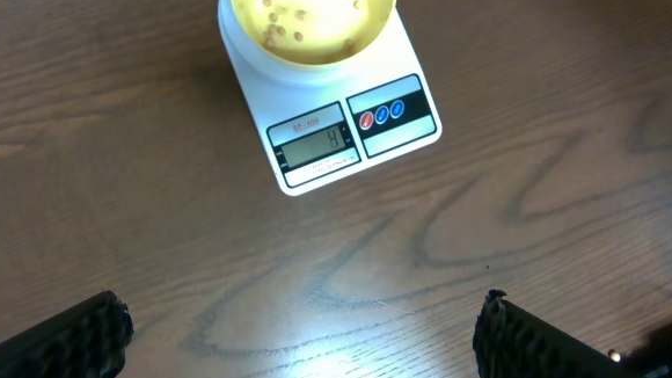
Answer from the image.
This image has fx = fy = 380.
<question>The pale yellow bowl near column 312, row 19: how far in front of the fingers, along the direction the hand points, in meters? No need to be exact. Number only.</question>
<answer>0.26</answer>
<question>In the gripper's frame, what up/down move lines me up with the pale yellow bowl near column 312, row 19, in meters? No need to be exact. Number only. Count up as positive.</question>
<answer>0.06</answer>
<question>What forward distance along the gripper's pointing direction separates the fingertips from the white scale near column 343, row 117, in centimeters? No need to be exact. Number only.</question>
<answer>24</answer>
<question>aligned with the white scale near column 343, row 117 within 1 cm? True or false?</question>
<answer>False</answer>
